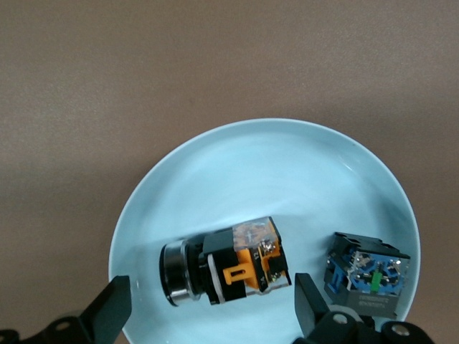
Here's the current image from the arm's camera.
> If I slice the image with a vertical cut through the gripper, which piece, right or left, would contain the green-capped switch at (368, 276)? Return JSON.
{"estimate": "right"}
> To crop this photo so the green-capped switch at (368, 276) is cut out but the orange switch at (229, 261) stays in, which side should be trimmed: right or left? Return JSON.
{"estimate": "right"}
